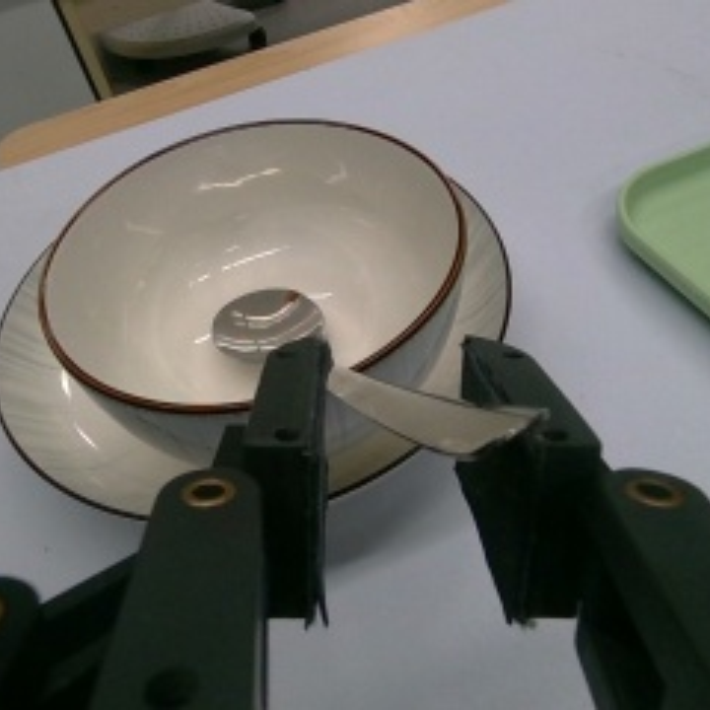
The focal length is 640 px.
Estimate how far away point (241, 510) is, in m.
0.069
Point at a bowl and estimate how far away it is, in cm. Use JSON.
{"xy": [303, 205], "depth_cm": 21.3}
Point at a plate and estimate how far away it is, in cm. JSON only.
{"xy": [72, 442], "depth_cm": 20.0}
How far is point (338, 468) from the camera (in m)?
0.177
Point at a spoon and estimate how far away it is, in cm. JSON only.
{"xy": [270, 318], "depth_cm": 21.2}
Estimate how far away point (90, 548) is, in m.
0.201
